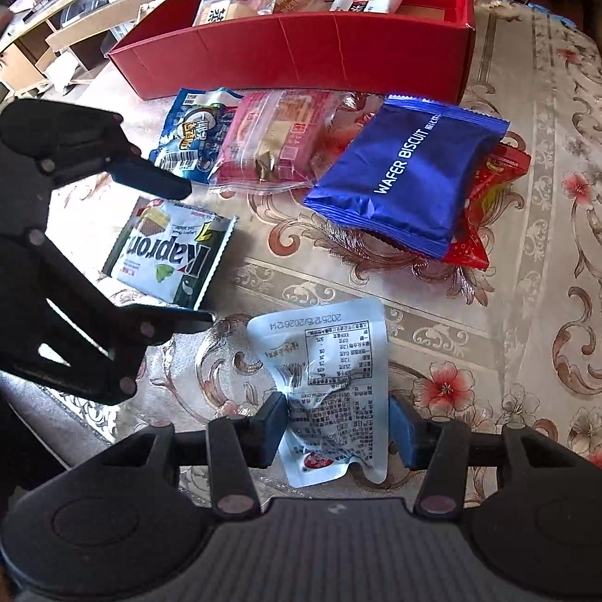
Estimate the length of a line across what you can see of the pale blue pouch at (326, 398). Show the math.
True size ≈ 7.5 cm
Edges: (312, 306), (339, 477)
Size in pixels = sqrt((339 - 312)^2 + (477 - 306)^2) = 173 px
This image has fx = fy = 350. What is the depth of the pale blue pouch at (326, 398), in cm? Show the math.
Depth = focal length * true size / size in pixels = 350 * 7.5 / 173 = 15.2 cm
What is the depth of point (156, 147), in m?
0.216
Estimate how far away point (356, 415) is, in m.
0.138
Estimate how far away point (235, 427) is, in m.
0.096
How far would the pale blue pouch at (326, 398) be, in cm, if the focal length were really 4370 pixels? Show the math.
Depth = focal length * true size / size in pixels = 4370 * 7.5 / 173 = 189.5 cm
